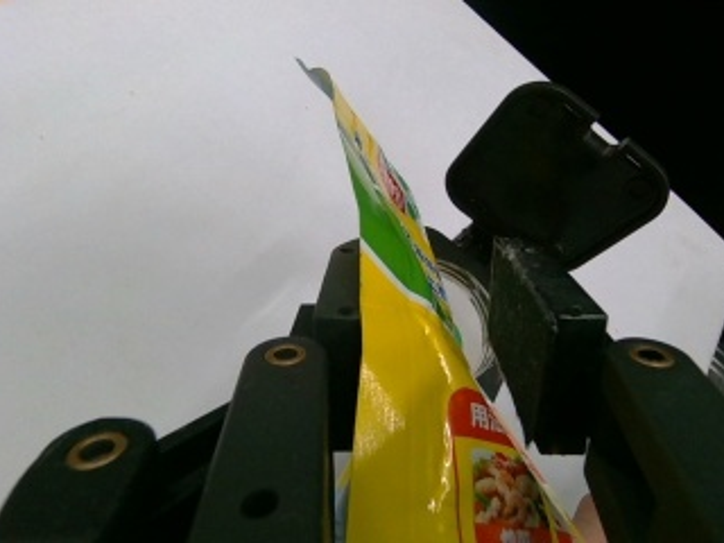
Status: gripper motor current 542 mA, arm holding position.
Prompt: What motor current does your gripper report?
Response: The gripper motor current is 542 mA.

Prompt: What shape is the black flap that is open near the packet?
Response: A square with rounded corners

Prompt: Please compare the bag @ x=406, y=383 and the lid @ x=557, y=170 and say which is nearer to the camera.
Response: bag

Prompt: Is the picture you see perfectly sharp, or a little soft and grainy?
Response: It is a little soft and grainy.

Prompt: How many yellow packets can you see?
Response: One

